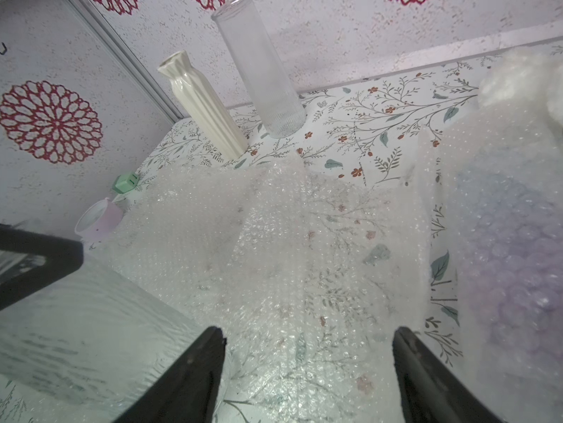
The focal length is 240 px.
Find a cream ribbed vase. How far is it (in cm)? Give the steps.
Location: (192, 89)
Opposite edges: (191, 116), (218, 96)
Apparent size = √((218 − 191)² + (116 − 96)²) = 34 px
Physical size ≈ 5.7 cm
Depth = focal length × physical size / apparent size = 240 × 5.7 / 34 = 40.2 cm
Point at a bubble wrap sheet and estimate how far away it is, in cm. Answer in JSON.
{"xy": [283, 254], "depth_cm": 31.3}
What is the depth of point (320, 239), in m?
0.306
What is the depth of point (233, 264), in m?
0.334
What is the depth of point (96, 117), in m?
0.613
